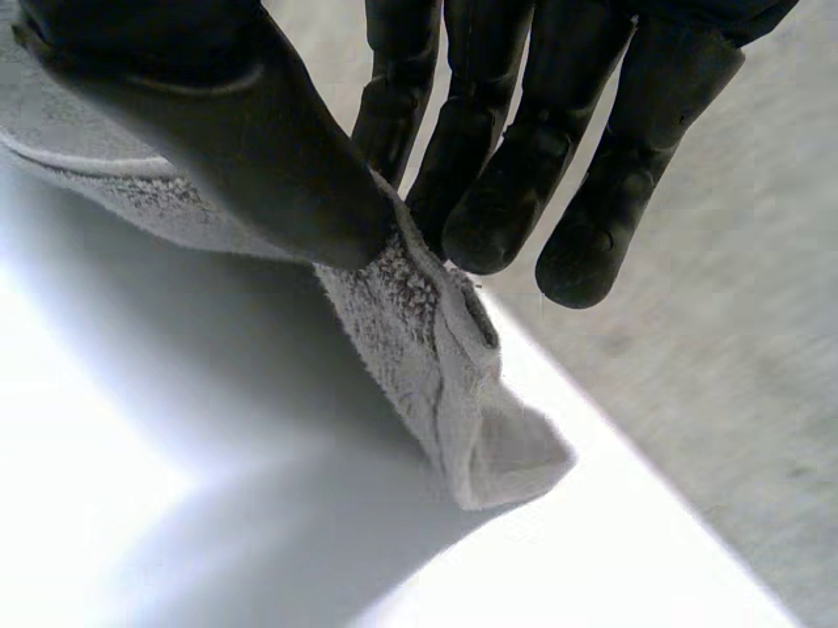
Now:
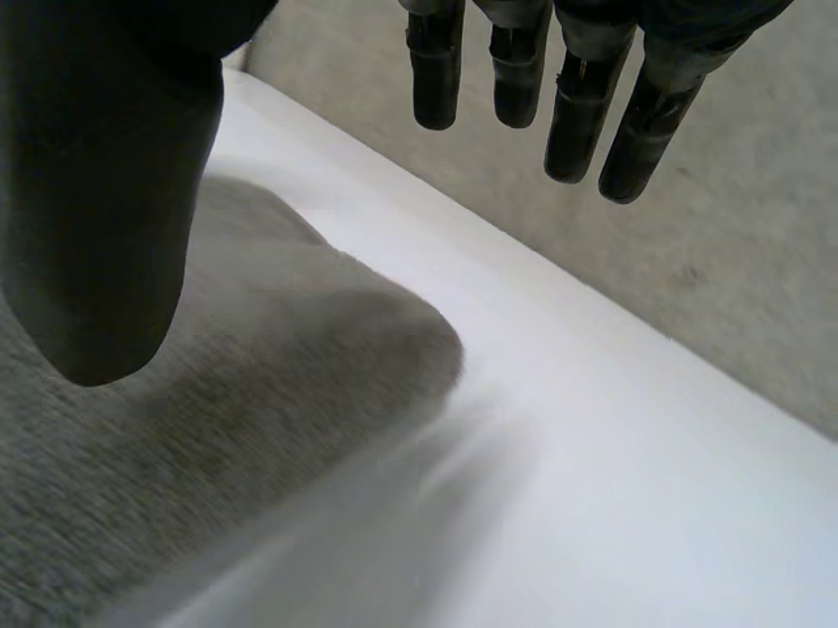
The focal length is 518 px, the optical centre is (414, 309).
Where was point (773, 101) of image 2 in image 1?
[729, 180]
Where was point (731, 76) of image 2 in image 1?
[694, 145]
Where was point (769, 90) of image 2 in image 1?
[727, 168]
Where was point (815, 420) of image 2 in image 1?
[706, 515]
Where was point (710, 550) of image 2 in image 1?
out of view
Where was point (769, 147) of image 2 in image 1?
[716, 226]
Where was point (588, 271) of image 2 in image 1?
[522, 312]
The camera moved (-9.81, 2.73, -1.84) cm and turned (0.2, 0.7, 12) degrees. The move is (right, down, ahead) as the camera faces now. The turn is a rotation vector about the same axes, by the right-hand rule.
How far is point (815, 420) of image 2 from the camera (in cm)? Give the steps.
In image 1: (706, 515)
Lens distortion: small
Corrected for the turn = (706, 515) rotated by (-0.2, -0.7, -12) degrees = (734, 451)
Shift in x = 734 - 815 = -81 px
Pixels from centre = 734 - 414 = 320 px
Depth = (focal length * move right - pixels from centre * move ahead) / shift = (518 * (-9.81) - 320 * (-1.84)) / (-81) = (-5081.58 - (-588.8)) / (-81) = -4492.78 / (-81) = 55.5 cm
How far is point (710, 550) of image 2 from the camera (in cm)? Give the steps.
In image 1: out of view, so can't triangulate
Estimated depth ≈ 33.3 cm
